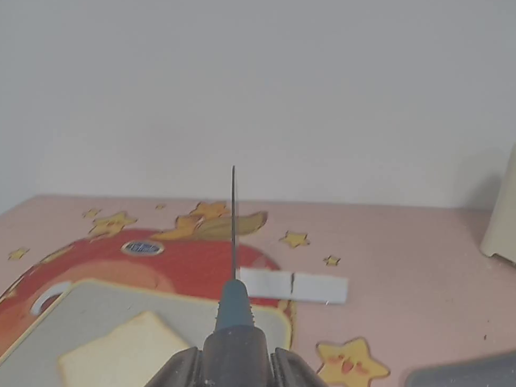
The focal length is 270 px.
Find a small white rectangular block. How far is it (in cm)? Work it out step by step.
Pixel: (308, 288)
Opposite edges: (292, 286), (347, 291)
Size in pixels = √((347 − 292)² + (291 − 286)²) = 55 px
True size ≈ 5.6 cm
Distance = focal length × true size / size in pixels = 270 × 5.6 / 55 = 27.5 cm
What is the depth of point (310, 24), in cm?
36.4
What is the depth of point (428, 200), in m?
0.44
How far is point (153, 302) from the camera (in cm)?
27.7
